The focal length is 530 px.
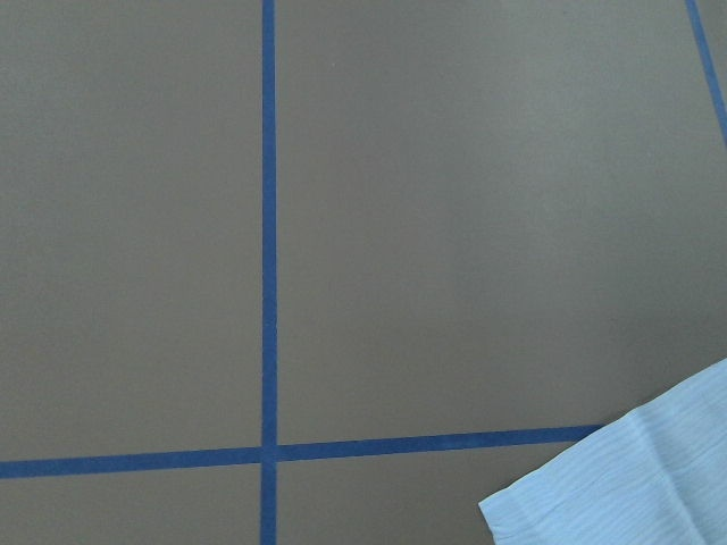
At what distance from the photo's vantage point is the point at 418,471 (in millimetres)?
315

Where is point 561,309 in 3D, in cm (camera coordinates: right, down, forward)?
(13.7, 2.3, 36.7)

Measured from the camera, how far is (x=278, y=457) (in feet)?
0.994

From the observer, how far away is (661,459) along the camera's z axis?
343 millimetres

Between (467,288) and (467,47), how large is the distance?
20.3 cm

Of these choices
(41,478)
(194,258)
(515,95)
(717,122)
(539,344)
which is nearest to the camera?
(41,478)

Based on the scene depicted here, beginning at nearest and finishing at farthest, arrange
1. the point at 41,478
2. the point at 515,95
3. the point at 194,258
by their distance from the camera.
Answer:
1. the point at 41,478
2. the point at 194,258
3. the point at 515,95

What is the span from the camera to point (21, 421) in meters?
0.284

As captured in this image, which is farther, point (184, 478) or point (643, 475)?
point (643, 475)

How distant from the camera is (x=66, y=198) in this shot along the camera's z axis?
0.326m

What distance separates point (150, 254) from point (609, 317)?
0.310m

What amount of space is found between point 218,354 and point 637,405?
277 millimetres

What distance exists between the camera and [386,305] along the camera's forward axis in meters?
0.343

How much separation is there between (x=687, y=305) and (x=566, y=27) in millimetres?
251

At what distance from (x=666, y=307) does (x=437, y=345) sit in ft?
0.584

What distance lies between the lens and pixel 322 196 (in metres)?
0.359

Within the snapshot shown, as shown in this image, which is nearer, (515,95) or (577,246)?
(577,246)

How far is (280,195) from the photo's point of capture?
0.353m

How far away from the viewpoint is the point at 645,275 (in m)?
0.389

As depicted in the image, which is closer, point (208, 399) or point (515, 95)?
point (208, 399)

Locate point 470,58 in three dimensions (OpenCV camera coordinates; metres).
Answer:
(0.085, -0.173, 0.420)

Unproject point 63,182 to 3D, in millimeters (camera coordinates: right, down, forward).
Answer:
(-187, -58, 328)

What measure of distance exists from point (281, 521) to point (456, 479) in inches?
4.14
